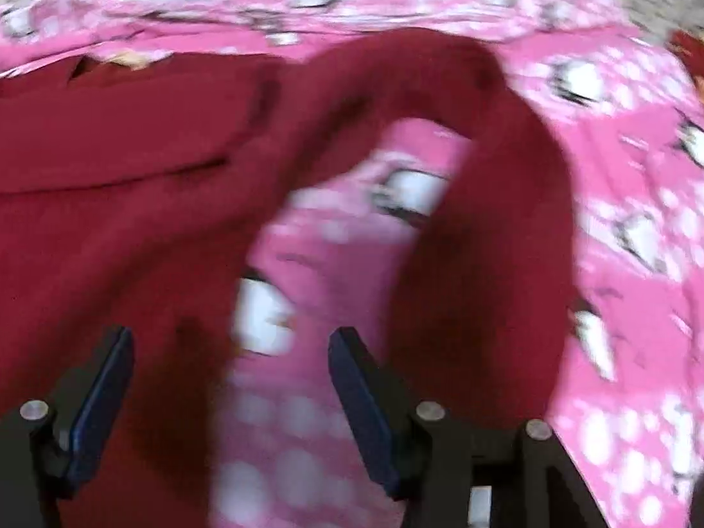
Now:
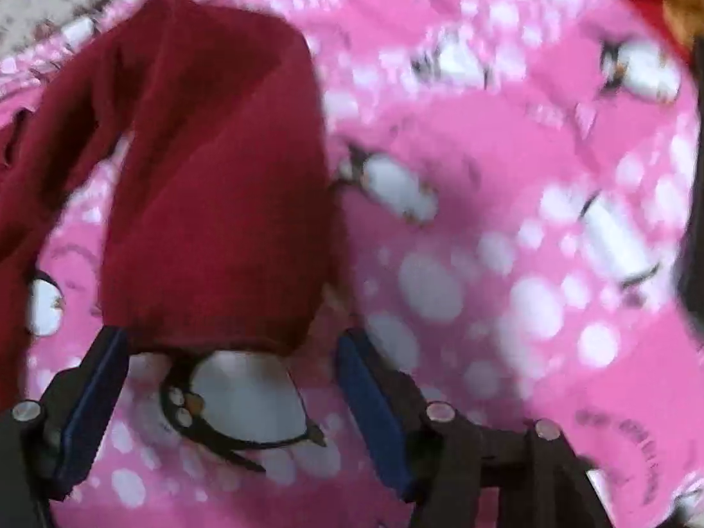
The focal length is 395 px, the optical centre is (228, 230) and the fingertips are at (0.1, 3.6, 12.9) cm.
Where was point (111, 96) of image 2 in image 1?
[387, 112]
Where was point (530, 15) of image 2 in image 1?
out of view
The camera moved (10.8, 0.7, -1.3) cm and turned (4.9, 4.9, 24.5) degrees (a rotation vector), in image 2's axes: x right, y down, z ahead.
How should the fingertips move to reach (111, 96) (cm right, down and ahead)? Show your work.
Match in image 1: (387, 112)
Lens distortion: too large to triangulate
Depth by eye ≈ 21.9 cm
Right of the camera ≈ -7.0 cm
Down from the camera ≈ -8.0 cm
Offset = (right, down, depth) - fingertips = (-7.0, -8.0, 21.9) - (0.1, 3.6, 12.9) = (-7.1, -11.6, 9.0) cm
Between the fingers? no
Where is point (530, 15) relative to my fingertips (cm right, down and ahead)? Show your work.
Match in image 1: out of view, so can't triangulate
Depth by eye ≈ 14.5 cm
Right of the camera ≈ 16.8 cm
Down from the camera ≈ -11.9 cm
Offset = (right, down, depth) - fingertips = (16.8, -11.9, 14.5) - (0.1, 3.6, 12.9) = (16.7, -15.5, 1.6) cm
Between the fingers? no
